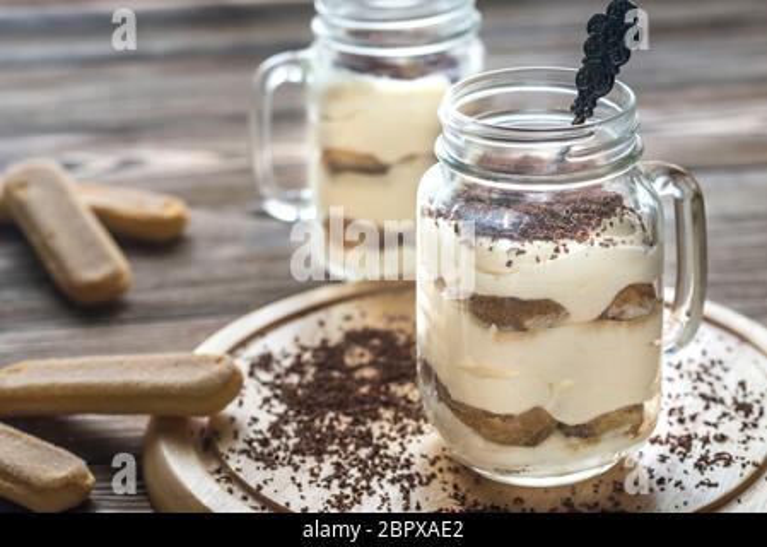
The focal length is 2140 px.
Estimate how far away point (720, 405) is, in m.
0.731
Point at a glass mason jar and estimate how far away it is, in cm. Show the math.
Pixel: (547, 277)
Edge pixels: (547, 69), (547, 482)
Size in pixels = 482 - 69 = 413 px
Actual size ≈ 12.9 cm
Distance = focal length × actual size / size in pixels = 2140 × 12.9 / 413 = 66.8 cm
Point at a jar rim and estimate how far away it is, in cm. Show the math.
Pixel: (535, 127)
Edge pixels: (441, 122), (641, 139)
Size in pixels = √((641 - 441)² + (139 - 122)²) = 201 px
Actual size ≈ 6.3 cm
Distance = focal length × actual size / size in pixels = 2140 × 6.3 / 201 = 67.1 cm
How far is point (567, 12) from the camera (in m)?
1.133
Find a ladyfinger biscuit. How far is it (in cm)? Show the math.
Pixel: (135, 211)
Edge pixels: (77, 194), (185, 226)
Size in pixels = √((185 - 77)² + (226 - 194)²) = 113 px
Actual size ≈ 4.7 cm
Distance = focal length × actual size / size in pixels = 2140 × 4.7 / 113 = 89.0 cm
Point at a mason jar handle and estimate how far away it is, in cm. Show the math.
Pixel: (685, 250)
Edge pixels: (677, 166), (689, 341)
Size in pixels = √((689 - 677)² + (341 - 166)²) = 175 px
Actual size ≈ 5.8 cm
Distance = focal length × actual size / size in pixels = 2140 × 5.8 / 175 = 70.9 cm
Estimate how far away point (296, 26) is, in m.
1.127
